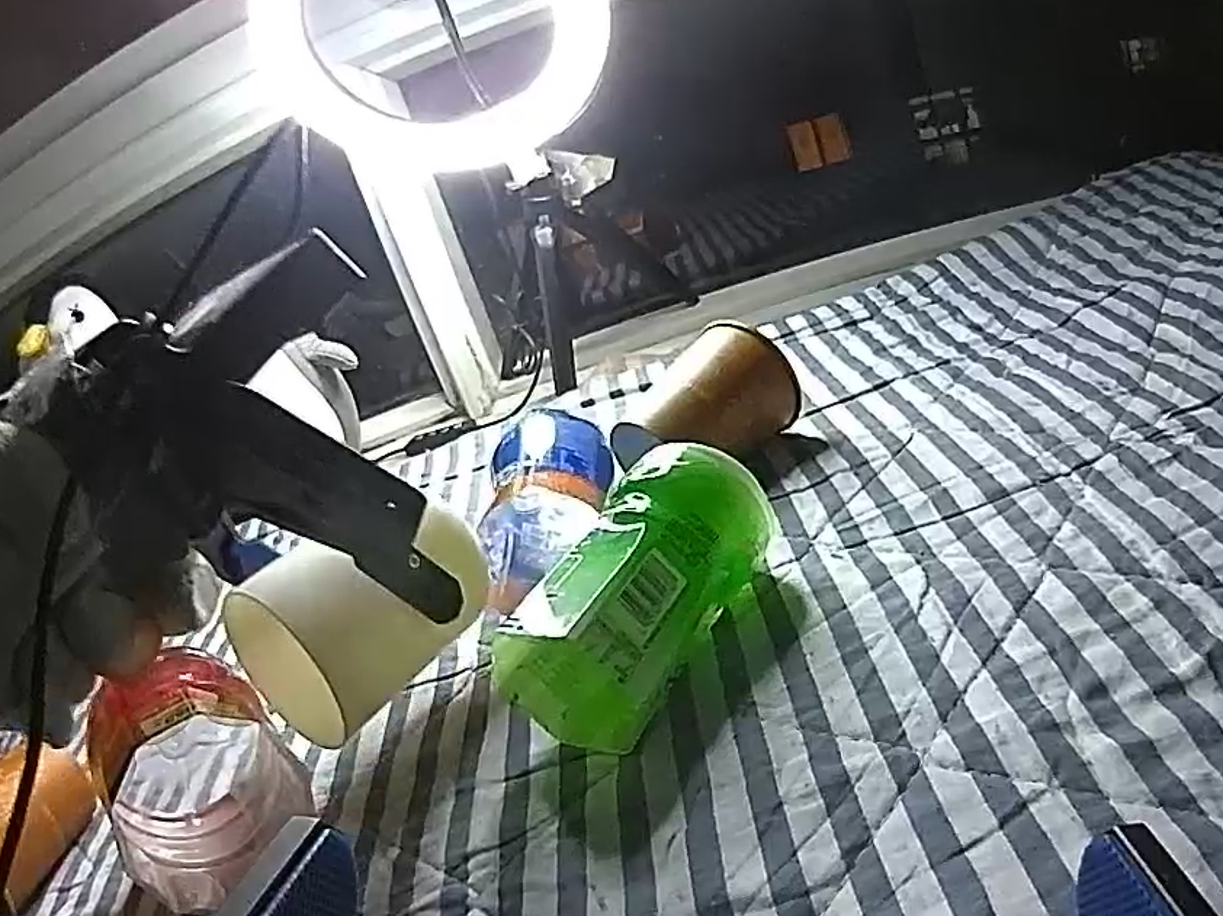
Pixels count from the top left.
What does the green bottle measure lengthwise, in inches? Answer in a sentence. That's around 5 inches.
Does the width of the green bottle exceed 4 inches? No
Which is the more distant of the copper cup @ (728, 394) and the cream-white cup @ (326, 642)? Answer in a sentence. I'd go with the copper cup.
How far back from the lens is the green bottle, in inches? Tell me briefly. 11 inches or so.
